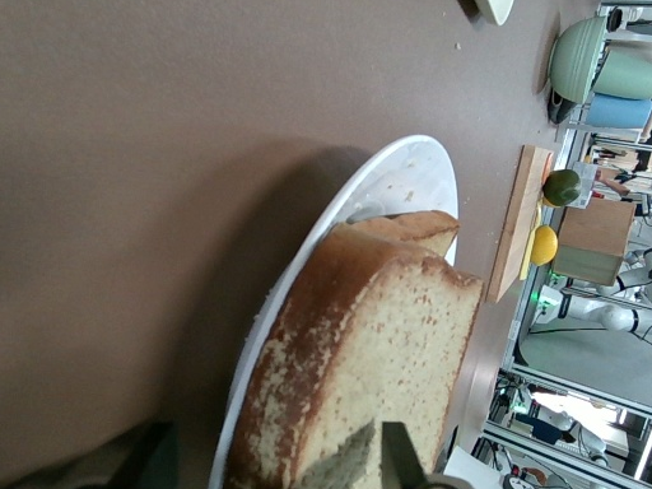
**Quick one: depth of the bread near 396,341?**
15.2 cm.

**Estimate the distance from the camera to the spot at pixel 89,417.**
12.4 cm.

**How far is the spot at pixel 315,172 from me, looking through this camera?**
19.7 cm.

**Depth of the spot at pixel 259,322 from the viewer?**
14.8 cm.

**how far away is the spot at pixel 115,139 from the camera in this shot**
11.2 cm.

